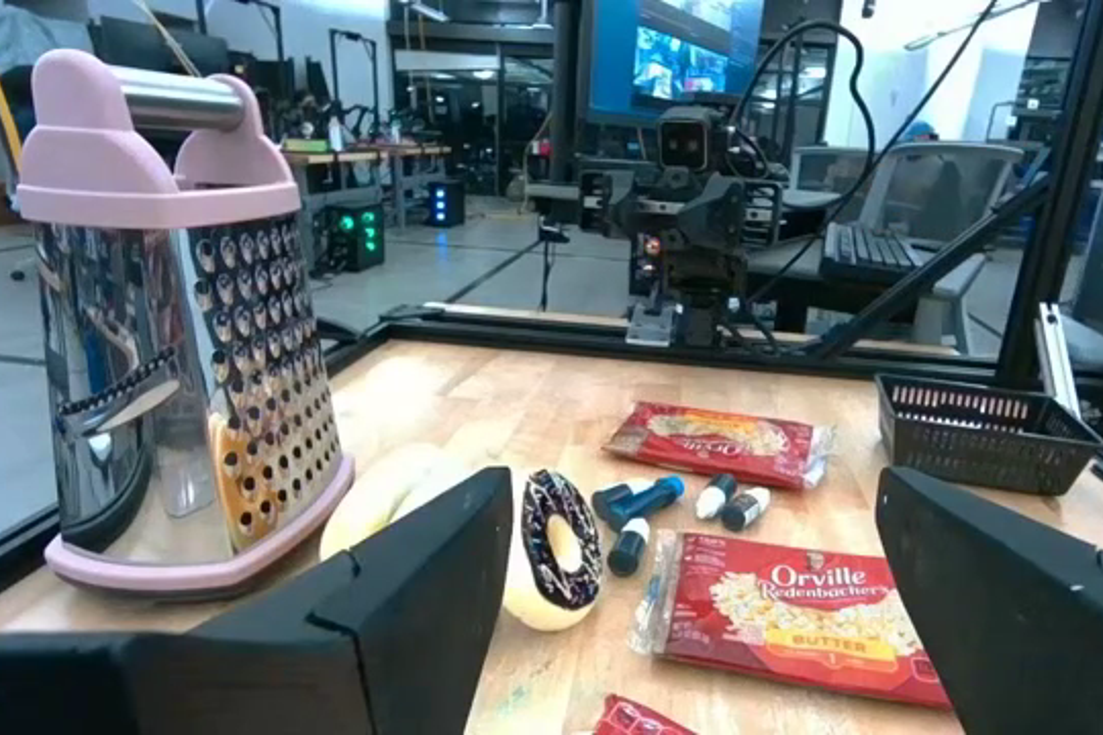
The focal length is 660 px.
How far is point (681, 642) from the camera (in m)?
0.321
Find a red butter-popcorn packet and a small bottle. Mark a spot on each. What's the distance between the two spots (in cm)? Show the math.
Red butter-popcorn packet: at (771, 450), depth: about 53.0 cm
Small bottle: at (720, 491), depth: about 45.8 cm
Difference in the image plane: about 5.4 cm
Depth difference = 53.0 - 45.8 = 7.2 cm
Straight-line distance = sqrt(difference in the image plane^2 + depth difference^2) = sqrt(5.4^2 + 7.2^2) = 9.0 cm
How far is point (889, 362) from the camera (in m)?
0.771
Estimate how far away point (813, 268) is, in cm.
98.1
